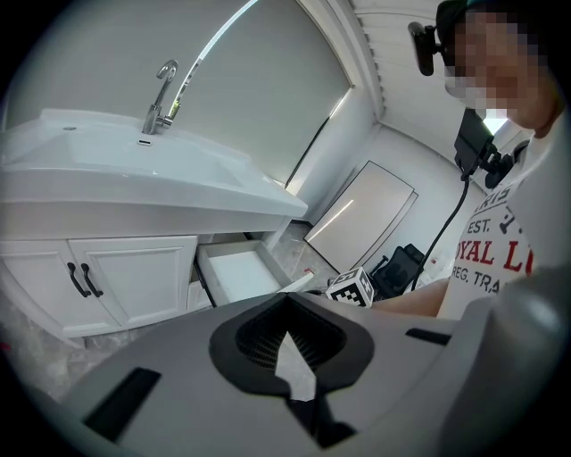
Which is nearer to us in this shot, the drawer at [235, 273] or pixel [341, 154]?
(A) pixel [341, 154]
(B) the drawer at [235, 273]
B
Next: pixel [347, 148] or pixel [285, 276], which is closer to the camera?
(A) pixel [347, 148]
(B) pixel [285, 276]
B
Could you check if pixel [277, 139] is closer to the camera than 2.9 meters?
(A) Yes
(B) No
A
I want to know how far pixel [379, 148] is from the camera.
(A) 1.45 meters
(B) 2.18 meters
B
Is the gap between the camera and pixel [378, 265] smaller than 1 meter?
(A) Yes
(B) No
B
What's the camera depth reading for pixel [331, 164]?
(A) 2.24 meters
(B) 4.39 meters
A
